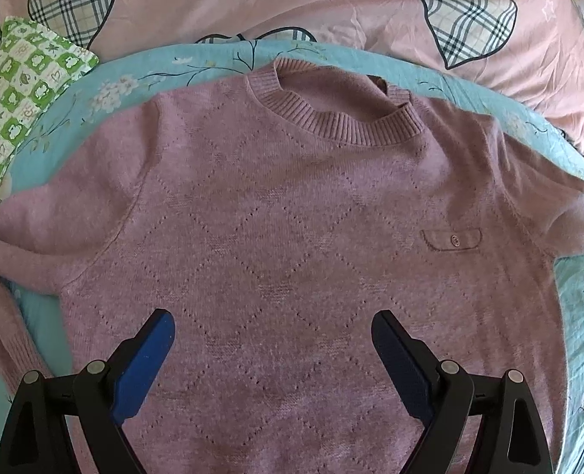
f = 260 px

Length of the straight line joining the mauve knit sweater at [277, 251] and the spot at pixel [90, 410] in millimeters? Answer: Approximately 158mm.
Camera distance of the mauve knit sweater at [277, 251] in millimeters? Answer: Approximately 190mm.
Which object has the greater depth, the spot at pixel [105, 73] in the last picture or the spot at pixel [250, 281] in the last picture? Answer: The spot at pixel [105, 73] in the last picture.
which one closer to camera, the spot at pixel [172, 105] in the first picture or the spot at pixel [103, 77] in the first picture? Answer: The spot at pixel [172, 105] in the first picture.
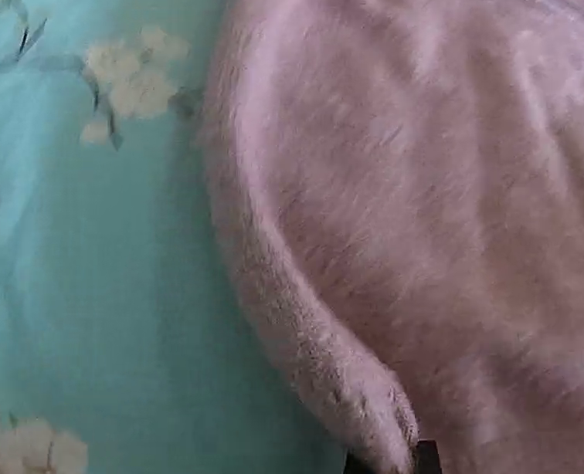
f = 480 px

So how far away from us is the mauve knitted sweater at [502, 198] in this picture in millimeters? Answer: Approximately 188mm.
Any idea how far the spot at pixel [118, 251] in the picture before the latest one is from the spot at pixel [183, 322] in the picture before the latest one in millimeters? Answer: Approximately 83mm.
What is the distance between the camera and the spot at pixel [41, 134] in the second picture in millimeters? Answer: Approximately 165mm.
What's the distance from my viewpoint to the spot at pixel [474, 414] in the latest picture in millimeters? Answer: Approximately 141mm.
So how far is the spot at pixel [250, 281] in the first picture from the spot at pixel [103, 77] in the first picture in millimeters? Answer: Approximately 362mm.
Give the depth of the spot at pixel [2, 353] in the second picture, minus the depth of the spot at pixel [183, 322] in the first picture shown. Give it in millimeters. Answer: -36mm.
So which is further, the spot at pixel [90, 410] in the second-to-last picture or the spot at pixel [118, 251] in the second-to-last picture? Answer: The spot at pixel [118, 251] in the second-to-last picture.
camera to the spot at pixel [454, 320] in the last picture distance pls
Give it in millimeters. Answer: Approximately 155mm.
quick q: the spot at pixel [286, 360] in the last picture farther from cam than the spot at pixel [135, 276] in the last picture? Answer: No.
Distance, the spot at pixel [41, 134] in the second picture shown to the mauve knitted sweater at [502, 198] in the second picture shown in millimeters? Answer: Approximately 190mm.
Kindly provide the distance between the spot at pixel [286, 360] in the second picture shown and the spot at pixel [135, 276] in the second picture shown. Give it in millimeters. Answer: Approximately 64mm.
